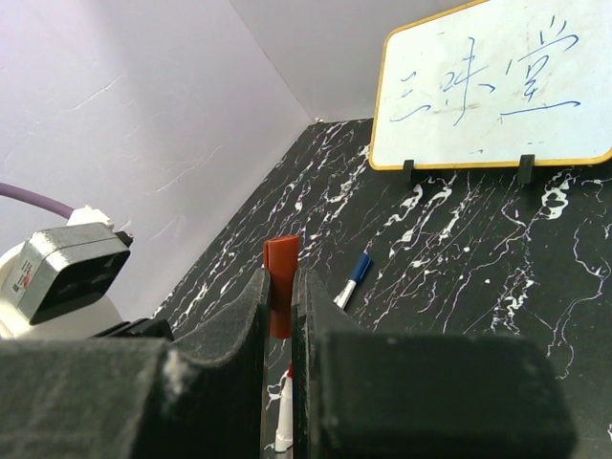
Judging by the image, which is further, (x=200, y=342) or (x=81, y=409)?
(x=200, y=342)

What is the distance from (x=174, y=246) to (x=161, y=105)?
26.8 centimetres

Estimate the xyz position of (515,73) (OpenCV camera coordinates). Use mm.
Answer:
(237, -181, 422)

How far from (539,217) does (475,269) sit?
8.4 centimetres

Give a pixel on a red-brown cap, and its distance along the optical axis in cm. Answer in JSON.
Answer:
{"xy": [282, 273], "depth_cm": 14.1}

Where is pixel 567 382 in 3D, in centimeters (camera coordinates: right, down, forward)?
(19.6, 11.2, 27.9)

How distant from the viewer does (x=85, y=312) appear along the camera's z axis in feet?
0.652

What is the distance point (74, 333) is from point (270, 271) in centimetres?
12.1

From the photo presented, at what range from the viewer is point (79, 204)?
0.639 meters

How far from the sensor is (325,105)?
2.696 feet

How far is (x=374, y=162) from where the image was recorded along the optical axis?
1.815 feet

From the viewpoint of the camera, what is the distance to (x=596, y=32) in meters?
0.371

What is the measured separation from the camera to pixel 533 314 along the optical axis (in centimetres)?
32.5

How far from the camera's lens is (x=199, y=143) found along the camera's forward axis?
2.458 ft

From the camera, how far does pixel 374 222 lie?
523 millimetres

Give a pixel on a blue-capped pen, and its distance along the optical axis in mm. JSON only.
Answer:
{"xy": [352, 280], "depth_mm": 461}

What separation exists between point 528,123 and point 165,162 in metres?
0.597

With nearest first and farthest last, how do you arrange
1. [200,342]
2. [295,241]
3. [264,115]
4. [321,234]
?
1. [200,342]
2. [295,241]
3. [321,234]
4. [264,115]

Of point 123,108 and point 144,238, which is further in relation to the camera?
point 144,238

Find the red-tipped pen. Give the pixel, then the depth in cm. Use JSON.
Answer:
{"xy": [283, 421], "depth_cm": 16.5}
